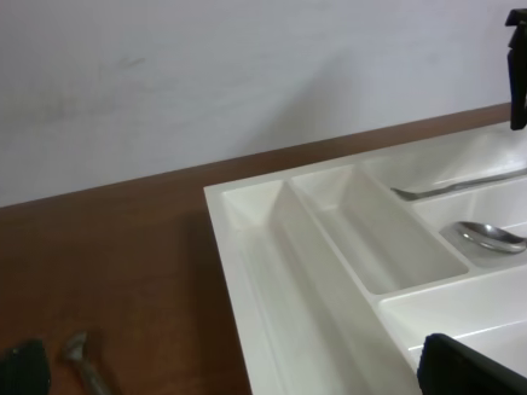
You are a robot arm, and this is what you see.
Along the gripper's pointing direction, the utensil at (484, 234) lies ahead of the fingertips by 9.8 in.
In the left-right direction, the utensil at (484, 234) is displaced from the claw by 9.1 in right.
